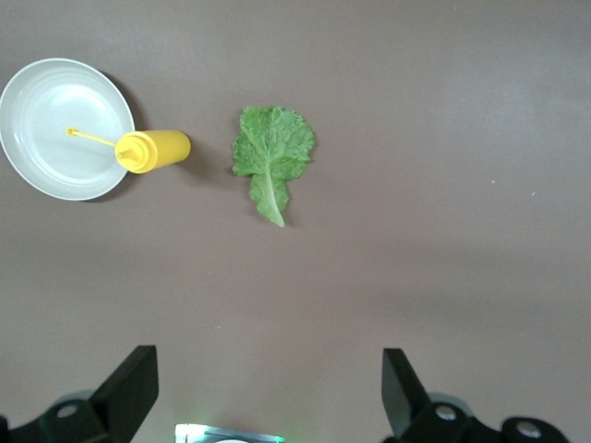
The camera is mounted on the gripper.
The spot at pixel 232,315 sits 632 millimetres from the camera.
From the viewpoint of this photo, the spot at pixel 275,318 is 631 millimetres away.
Of the spot at pixel 304,400 and the spot at pixel 462,438, the one farther from the camera is the spot at pixel 304,400.
